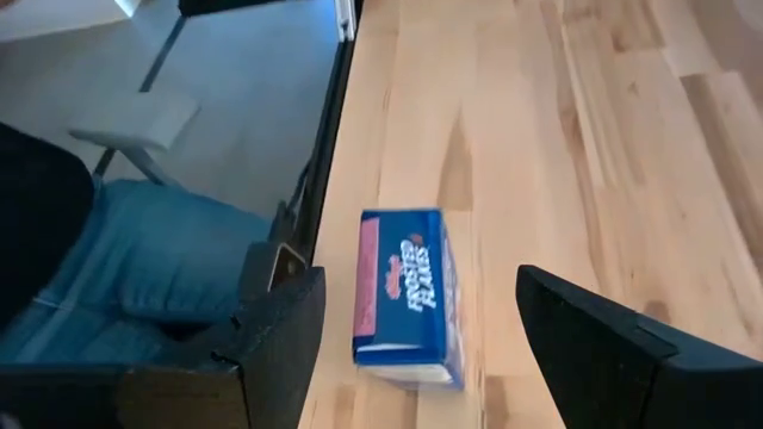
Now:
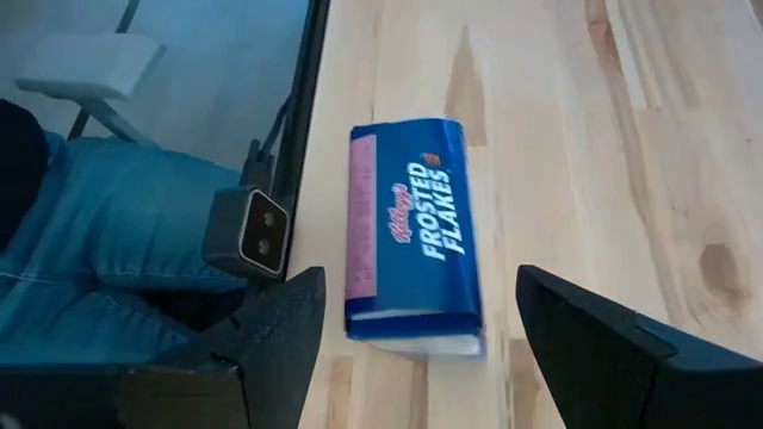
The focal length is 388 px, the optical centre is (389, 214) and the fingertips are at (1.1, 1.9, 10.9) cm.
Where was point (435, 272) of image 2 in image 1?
[416, 319]
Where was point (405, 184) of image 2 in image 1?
[398, 256]
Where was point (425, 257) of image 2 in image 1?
[409, 309]
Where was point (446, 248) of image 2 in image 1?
[423, 303]
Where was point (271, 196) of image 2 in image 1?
[294, 248]
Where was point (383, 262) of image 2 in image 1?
[380, 311]
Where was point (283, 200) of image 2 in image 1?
[302, 249]
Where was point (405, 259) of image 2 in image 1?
[396, 309]
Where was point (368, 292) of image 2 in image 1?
[370, 332]
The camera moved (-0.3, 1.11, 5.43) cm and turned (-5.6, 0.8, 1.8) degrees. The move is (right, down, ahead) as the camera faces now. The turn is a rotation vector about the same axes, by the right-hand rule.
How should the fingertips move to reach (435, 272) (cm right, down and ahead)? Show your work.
Match in image 1: (416, 319)
Lens distortion: small
Without the rotation = (416, 319) rotated by (5.6, -0.8, -1.8) degrees = (413, 278)
Disparity in x = 413 - 435 = -22 px
Pixels from centre = 413 - 389 = 24 px
Depth = (focal length * move right - pixels from centre * move ahead) / disparity = (388 * (-0.3) - 24 * 5.43) / (-22) = (-116.4 - 130.32) / (-22) = -246.72 / (-22) = 11.2 cm
Right of the camera = (x - centre x) * depth / focal length = (435 - 389) * 11.2 / 388 = 1.3 cm
Down from the camera = (y - centre y) * depth / focal length = (272 - 214) * 11.2 / 388 = 1.7 cm
Offset = (right, down, depth) - fingertips = (1.3, 1.7, 11.2) - (1.1, 1.9, 10.9) = (0.2, -0.2, 0.3) cm
Between the fingers? yes
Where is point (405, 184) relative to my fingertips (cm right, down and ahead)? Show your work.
Match in image 1: (398, 256)
Lens distortion: small
Without the rotation = (398, 256) rotated by (5.6, -0.8, -1.8) degrees = (393, 218)
Disparity in y = 218 - 184 = 34 px
Pixels from centre = 218 - 214 = 4 px
Depth = (focal length * move down - pixels from centre * move ahead) / disparity = (388 * 1.11 - 4 * 5.43) / 34 = (430.68 - 21.72) / 34 = 408.96 / 34 = 12.0 cm
Right of the camera = (x - centre x) * depth / focal length = (405 - 389) * 12.0 / 388 = 0.5 cm
Down from the camera = (y - centre y) * depth / focal length = (184 - 214) * 12.0 / 388 = -0.9 cm
Offset = (right, down, depth) - fingertips = (0.5, -0.9, 12.0) - (1.1, 1.9, 10.9) = (-0.6, -2.8, 1.1) cm
Between the fingers? no
